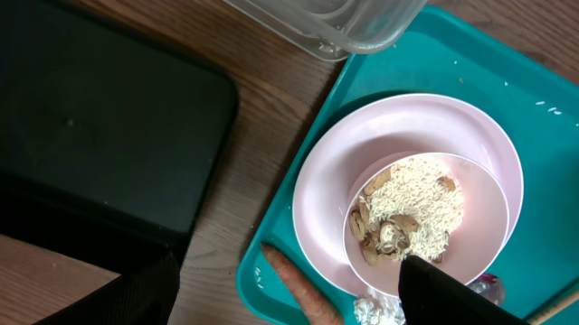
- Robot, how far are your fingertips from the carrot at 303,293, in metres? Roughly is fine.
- roughly 0.19 meters
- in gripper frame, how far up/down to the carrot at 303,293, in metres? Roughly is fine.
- 0.15 meters down
